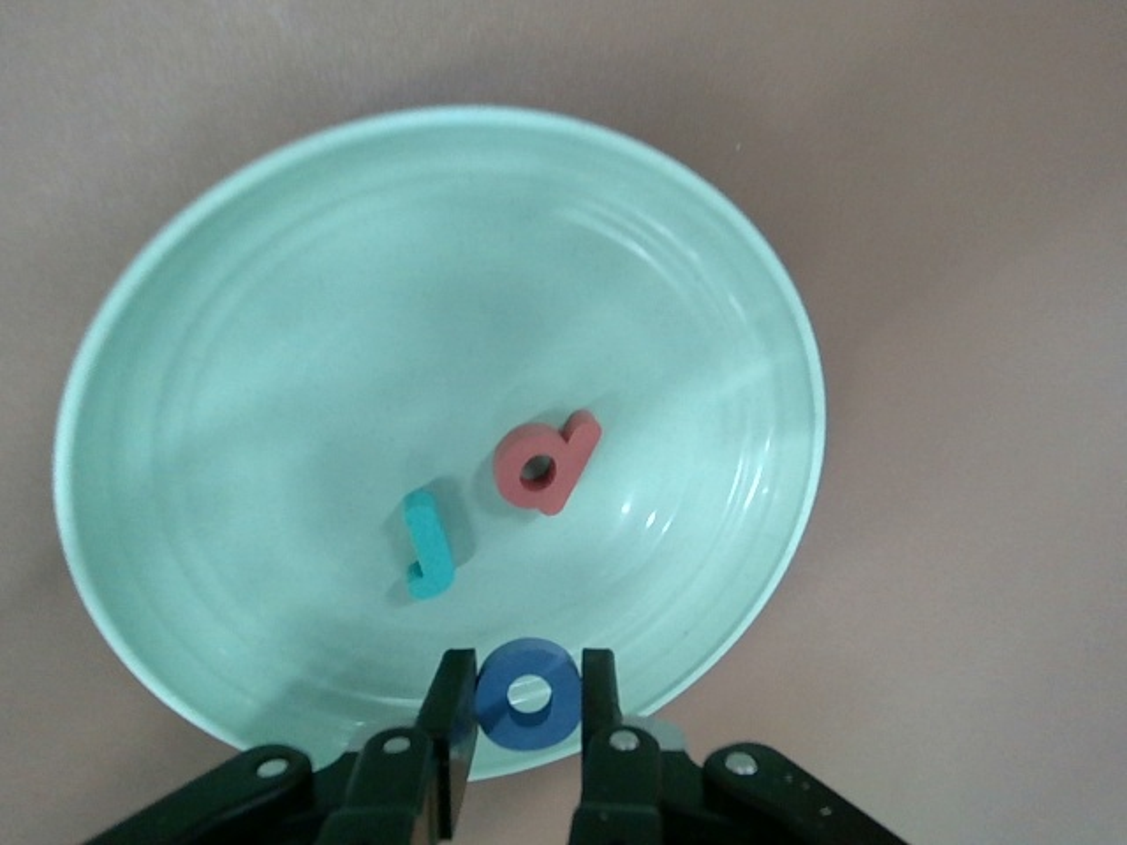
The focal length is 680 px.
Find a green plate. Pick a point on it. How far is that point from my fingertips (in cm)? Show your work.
Where the fingertips would meet: at (526, 688), depth ≈ 16.4 cm
Green plate: at (212, 317), depth ≈ 15.6 cm
Forward = object depth - fingertip depth = 15.6 - 16.4 = -0.8 cm
Right of the fingertips ≈ -7.2 cm
Down from the fingertips ≈ -8.8 cm
Total distance = √(forward² + right² + down²) = √((-0.8)² + (-7.2)² + (-8.8)²) = 11.4 cm
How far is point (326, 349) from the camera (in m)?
0.173
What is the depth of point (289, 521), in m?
0.188
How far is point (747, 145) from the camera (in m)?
0.189
